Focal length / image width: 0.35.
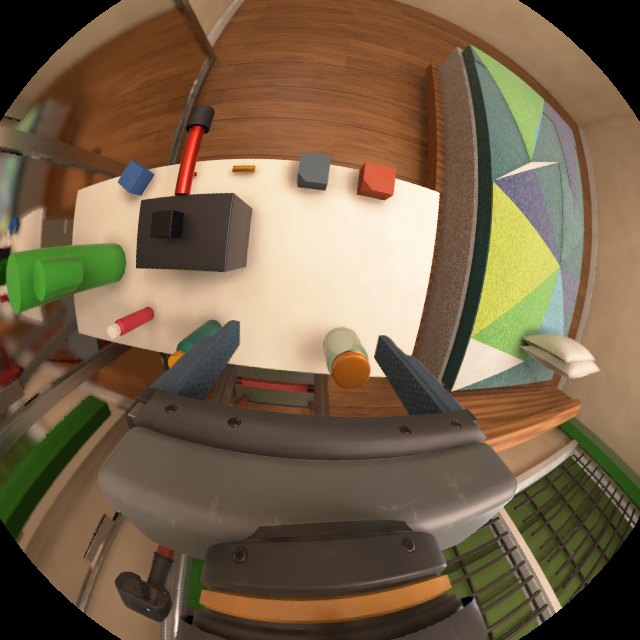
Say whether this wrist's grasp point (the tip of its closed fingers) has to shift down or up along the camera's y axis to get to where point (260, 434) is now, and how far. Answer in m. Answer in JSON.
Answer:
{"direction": "down", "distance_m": 0.016}

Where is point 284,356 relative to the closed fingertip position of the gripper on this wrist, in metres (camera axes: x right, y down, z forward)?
(-0.068, 0.061, 0.282)

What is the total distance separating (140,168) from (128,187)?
0.049m

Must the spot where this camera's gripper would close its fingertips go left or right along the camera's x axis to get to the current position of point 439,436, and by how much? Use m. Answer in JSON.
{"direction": "right", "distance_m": 0.053}

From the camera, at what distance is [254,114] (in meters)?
0.921

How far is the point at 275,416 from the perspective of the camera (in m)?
0.071

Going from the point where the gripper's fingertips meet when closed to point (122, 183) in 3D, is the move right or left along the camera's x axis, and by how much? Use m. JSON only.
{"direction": "left", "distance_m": 0.428}

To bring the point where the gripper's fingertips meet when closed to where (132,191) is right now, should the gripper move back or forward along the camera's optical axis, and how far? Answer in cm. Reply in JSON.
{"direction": "forward", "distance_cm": 11.2}

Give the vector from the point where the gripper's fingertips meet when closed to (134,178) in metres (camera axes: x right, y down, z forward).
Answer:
(-0.388, -0.322, 0.095)

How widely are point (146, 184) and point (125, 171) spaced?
6.7 cm

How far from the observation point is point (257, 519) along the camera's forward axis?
1.34 inches

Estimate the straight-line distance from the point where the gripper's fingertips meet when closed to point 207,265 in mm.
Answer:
211

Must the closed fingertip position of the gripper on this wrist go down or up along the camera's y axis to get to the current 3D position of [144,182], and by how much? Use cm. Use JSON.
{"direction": "up", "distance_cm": 32.8}

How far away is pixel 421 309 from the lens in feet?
1.568

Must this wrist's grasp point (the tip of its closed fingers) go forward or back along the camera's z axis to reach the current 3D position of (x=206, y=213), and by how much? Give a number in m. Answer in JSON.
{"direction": "forward", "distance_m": 0.075}

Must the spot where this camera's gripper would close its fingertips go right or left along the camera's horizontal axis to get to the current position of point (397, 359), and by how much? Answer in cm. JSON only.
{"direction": "right", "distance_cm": 6.8}

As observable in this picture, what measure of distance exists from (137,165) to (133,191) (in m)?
0.060

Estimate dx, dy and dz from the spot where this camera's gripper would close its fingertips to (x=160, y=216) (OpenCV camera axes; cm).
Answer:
(-21.8, -16.7, 3.7)

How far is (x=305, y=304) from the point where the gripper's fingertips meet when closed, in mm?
257

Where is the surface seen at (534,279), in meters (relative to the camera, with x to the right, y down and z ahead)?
(1.009, -0.191, 0.716)
